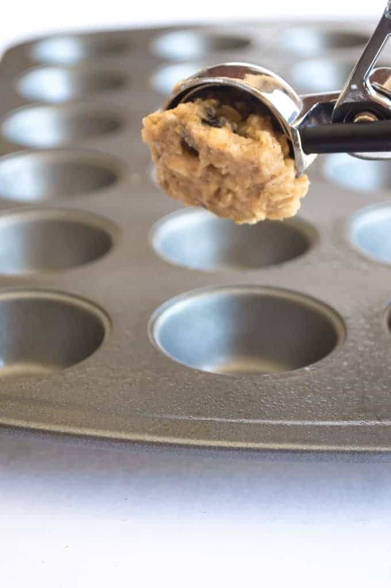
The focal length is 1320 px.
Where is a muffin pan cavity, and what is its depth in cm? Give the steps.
Pixel: (246, 330)
Endpoints: (149, 329), (343, 332)
Apparent size = sqrt((343 - 149)^2 + (332 - 329)^2) = 194 px
Real size ≈ 4.8 cm
Distance = focal length * real size / apparent size = 1320 * 4.8 / 194 = 32.7 cm
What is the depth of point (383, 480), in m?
0.28
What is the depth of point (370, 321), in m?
0.30
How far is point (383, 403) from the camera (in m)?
0.27
